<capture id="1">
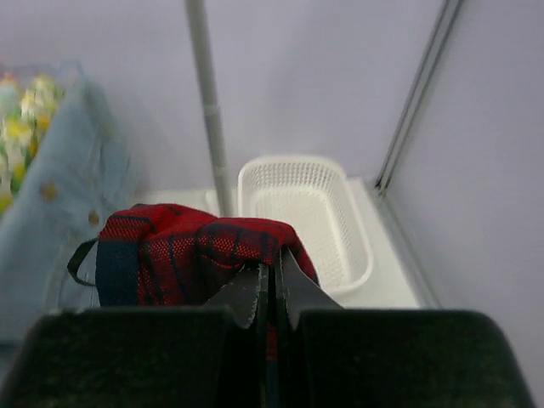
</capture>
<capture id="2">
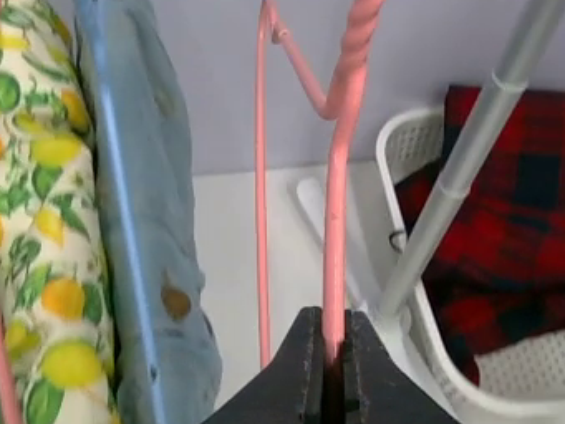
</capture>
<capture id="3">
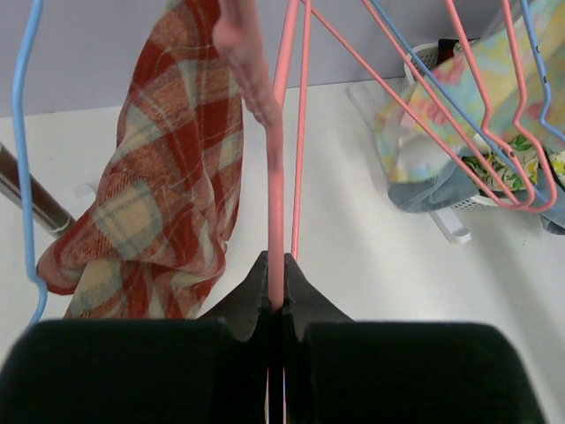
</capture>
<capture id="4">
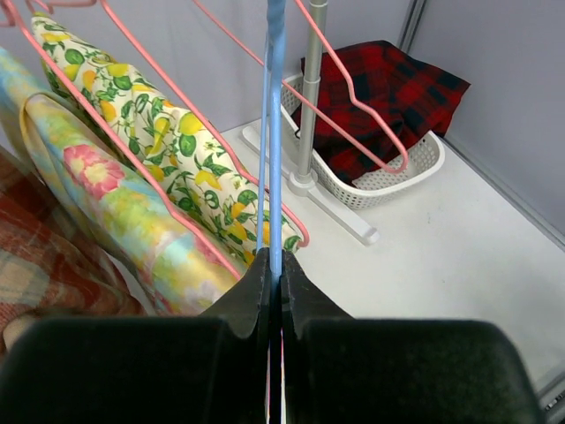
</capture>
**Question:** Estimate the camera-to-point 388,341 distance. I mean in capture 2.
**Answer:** 62 centimeters

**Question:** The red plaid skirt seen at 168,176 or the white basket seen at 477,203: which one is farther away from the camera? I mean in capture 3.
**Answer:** the white basket

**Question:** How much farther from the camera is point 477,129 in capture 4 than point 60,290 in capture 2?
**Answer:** 51 centimeters

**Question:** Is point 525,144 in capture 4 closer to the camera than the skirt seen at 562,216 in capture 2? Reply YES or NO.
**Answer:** NO

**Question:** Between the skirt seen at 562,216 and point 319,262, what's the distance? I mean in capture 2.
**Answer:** 25 centimeters

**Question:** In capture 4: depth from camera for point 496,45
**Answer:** 67 centimeters

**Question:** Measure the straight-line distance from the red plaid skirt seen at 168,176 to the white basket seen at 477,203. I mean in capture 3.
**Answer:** 51 centimeters

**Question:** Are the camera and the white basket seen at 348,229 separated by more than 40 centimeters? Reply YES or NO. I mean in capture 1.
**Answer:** YES

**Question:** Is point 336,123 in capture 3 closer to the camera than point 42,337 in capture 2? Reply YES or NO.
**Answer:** NO

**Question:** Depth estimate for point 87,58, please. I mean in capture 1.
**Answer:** 56 centimeters

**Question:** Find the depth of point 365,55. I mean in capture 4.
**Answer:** 67 centimeters

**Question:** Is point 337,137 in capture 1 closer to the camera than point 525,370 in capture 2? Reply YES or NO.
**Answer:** NO

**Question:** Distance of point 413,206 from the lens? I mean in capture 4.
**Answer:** 68 centimeters

